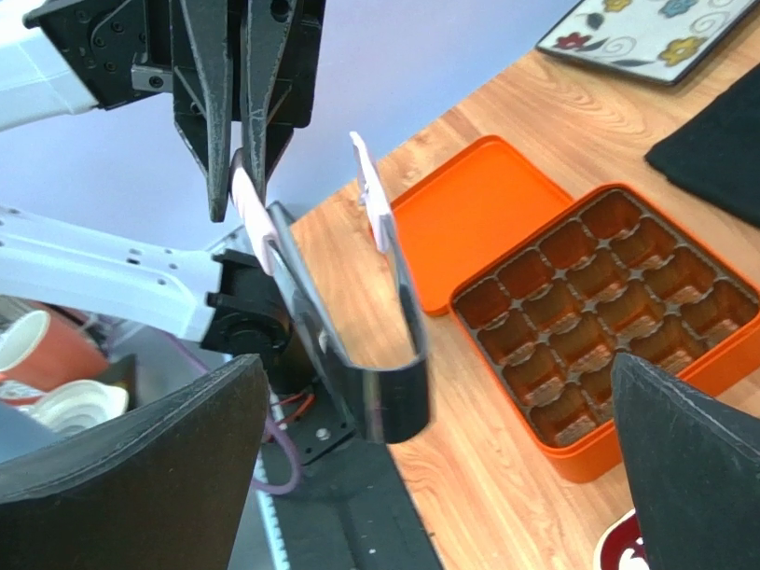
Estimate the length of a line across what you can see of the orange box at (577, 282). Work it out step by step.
Physical span: about 18.2 cm
Edge pixels: (484, 358), (663, 213)
Span in the image = sqrt((663 - 484)^2 + (358 - 213)^2) = 230 px
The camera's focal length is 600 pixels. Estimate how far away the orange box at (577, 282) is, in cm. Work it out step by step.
Depth = focal length * physical span / span in the image = 600 * 18.2 / 230 = 47.5 cm
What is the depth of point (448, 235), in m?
0.641
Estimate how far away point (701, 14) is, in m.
0.654
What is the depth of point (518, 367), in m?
0.466
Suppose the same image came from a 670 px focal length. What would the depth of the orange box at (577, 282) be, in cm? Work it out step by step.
Depth = focal length * physical span / span in the image = 670 * 18.2 / 230 = 53.0 cm
